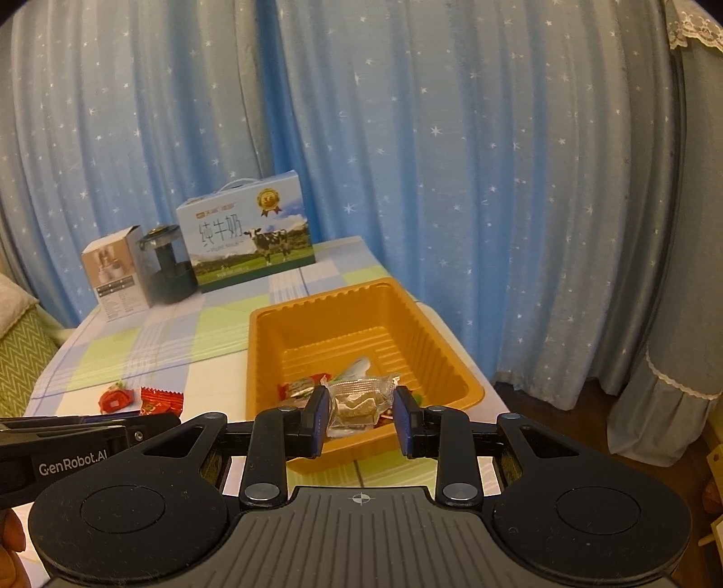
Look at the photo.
| pixel 264,56 z distance from camera | 66 cm |
| further back: pixel 623,272 or pixel 464,161 | pixel 623,272 |
| pixel 371,305 distance from lens | 50 cm |
